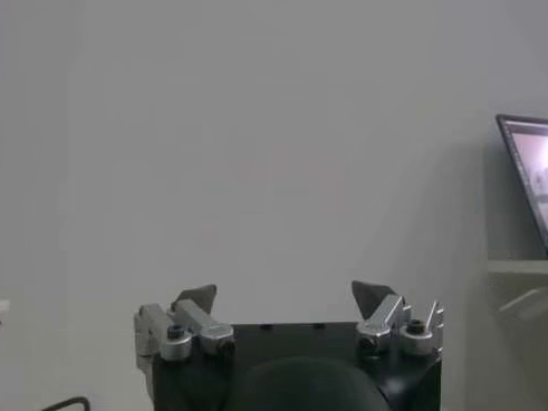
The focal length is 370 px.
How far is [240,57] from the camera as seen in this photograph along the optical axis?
0.62 meters

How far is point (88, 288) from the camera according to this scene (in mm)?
527

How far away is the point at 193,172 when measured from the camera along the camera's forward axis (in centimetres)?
58.1

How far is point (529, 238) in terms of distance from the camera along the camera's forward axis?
695 millimetres

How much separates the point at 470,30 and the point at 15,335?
945 millimetres

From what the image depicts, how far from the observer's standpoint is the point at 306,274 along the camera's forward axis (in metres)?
0.60

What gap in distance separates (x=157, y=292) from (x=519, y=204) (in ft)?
2.22

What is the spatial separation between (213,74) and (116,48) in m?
0.15

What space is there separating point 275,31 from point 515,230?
1.893 feet

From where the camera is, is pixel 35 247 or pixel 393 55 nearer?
pixel 35 247

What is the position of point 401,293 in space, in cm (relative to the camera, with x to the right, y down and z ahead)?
(21.9, 15.1, 62.7)

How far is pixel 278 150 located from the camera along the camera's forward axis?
615mm

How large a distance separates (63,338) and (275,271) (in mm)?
318

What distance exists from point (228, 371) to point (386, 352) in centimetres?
5.9

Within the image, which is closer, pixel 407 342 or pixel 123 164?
pixel 407 342

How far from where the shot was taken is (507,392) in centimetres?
63.8

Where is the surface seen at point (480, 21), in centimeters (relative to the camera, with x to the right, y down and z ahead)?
(41.7, -37.0, 73.9)

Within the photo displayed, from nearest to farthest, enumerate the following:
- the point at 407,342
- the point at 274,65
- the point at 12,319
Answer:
the point at 407,342 < the point at 12,319 < the point at 274,65

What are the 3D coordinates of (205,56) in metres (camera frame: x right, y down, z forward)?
(-0.112, -0.245, 0.610)

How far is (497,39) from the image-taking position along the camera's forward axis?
74.2 centimetres

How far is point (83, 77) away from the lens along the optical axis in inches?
22.36

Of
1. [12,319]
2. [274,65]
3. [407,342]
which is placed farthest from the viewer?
[274,65]

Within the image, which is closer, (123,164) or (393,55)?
(123,164)
